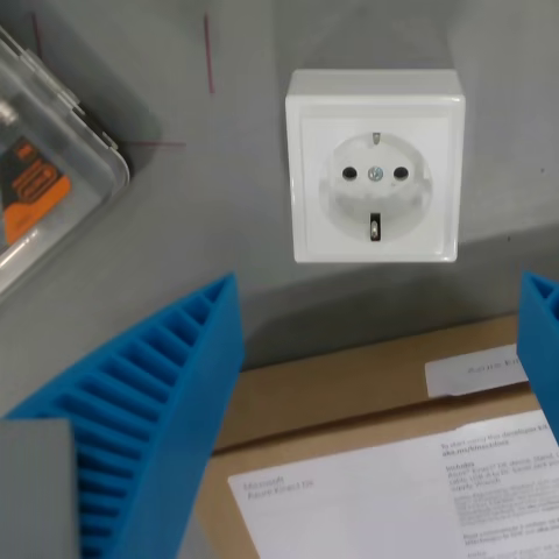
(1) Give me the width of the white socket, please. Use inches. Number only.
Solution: 2.3
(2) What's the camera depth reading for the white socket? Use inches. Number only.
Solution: 9.5
